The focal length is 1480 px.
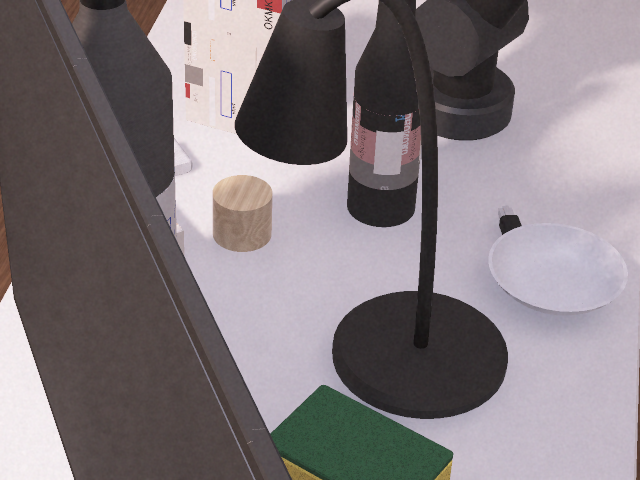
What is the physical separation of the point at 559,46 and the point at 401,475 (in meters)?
0.653

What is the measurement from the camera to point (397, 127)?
1207 millimetres

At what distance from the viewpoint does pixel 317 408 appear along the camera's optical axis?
105.5cm

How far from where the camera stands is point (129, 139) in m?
0.991

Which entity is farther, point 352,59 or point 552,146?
point 352,59

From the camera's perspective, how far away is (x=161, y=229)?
53.5 cm

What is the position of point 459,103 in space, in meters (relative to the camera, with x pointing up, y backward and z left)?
(0.126, -1.364, -0.129)

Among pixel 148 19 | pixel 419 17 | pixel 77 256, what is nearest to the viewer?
pixel 77 256

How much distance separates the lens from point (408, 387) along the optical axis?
109.2cm

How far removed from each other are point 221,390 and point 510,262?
0.774 meters

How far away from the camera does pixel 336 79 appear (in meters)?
0.945

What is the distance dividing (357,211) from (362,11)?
36.1 cm

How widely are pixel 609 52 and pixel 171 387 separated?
105.4cm

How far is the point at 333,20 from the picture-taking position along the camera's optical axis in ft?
3.064

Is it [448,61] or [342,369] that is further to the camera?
[448,61]

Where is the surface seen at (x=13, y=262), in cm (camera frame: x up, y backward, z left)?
(-1.5, -98.9, 20.5)

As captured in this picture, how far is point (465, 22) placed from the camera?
4.270 ft

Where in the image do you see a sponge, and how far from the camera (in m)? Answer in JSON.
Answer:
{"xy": [354, 443], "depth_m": 1.029}
